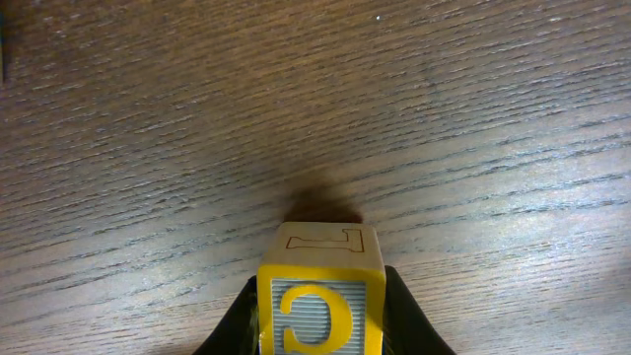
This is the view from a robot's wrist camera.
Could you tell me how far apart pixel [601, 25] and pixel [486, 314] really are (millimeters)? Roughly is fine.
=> 101 mm.
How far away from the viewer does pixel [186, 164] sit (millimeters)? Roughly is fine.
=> 95 mm.
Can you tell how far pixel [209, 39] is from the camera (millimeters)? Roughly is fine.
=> 81 mm.
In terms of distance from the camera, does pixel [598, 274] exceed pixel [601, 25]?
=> Yes.
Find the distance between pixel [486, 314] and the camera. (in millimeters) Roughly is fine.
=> 123 mm.
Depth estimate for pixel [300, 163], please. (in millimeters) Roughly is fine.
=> 96 mm.
